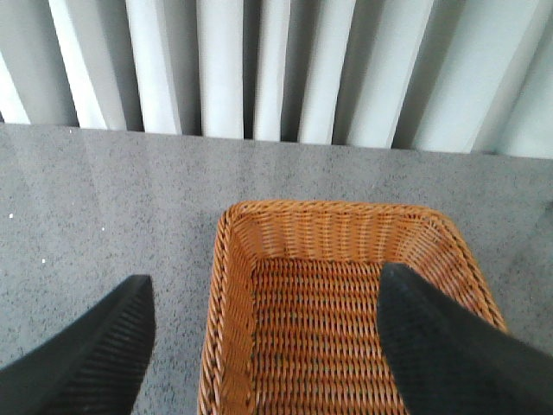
Query: Is the surface at (73,20) less than 800 mm away from where the picture was taken?
Result: yes
Query: What depth would a depth sensor at the camera report for the surface at (173,314)? Answer in mm. No need to be exact.
Result: about 415 mm
Query: When you look at this picture and think about how far things are from the camera, which would you say is nearer, the surface at (41,398) or the surface at (230,302)?
Result: the surface at (41,398)
Query: Camera-to-surface at (103,290) range? Answer in mm. No need to be exact.
Result: about 429 mm
Query: What is the depth value of the surface at (442,251)? Answer in mm. No need to be exact.
Result: about 432 mm
Query: Tell me the distance from the viewpoint to the surface at (136,286). Answer in mm. No need to be exact.
Result: about 100 mm
